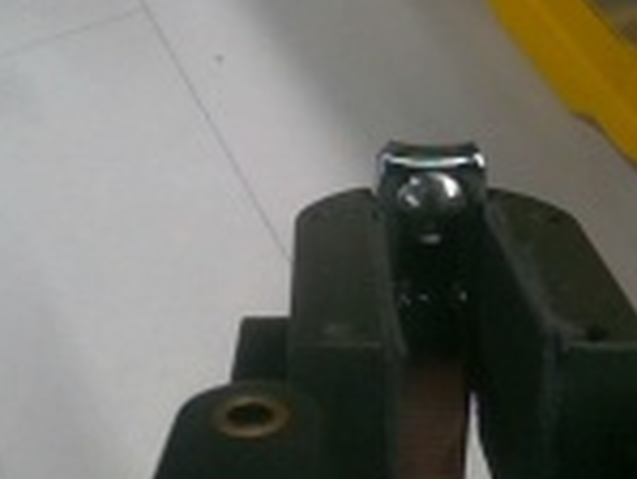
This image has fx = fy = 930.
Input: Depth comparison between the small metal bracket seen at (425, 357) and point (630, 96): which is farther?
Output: point (630, 96)
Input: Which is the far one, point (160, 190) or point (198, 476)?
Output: point (160, 190)
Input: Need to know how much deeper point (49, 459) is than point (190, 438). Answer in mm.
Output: 171mm
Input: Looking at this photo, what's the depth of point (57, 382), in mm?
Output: 247mm
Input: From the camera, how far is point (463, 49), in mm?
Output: 315mm
